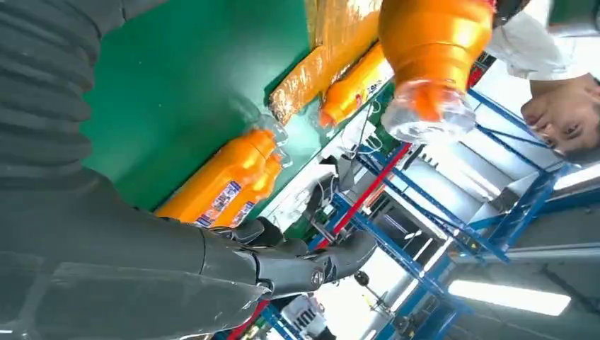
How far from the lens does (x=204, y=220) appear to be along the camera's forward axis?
0.455m

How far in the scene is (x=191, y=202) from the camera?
426 mm

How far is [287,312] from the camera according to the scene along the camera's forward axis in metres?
2.530

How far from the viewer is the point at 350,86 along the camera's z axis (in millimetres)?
587
